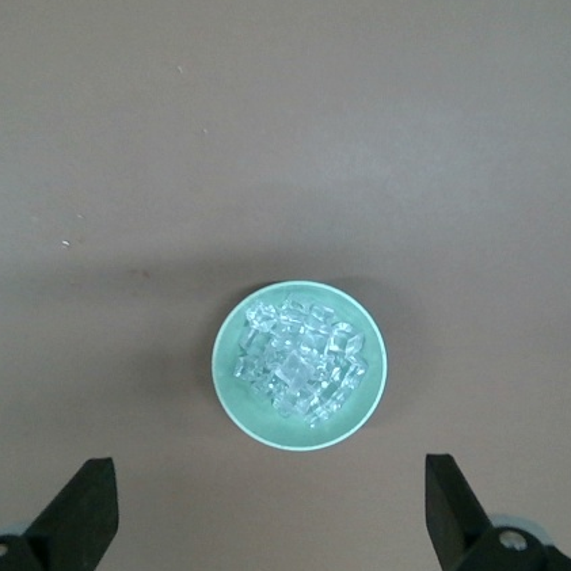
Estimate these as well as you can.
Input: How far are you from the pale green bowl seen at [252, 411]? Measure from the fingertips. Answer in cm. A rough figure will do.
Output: 26cm.
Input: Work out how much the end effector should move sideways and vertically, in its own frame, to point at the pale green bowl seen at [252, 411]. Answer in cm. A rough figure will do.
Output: 3cm to the left, 8cm down.
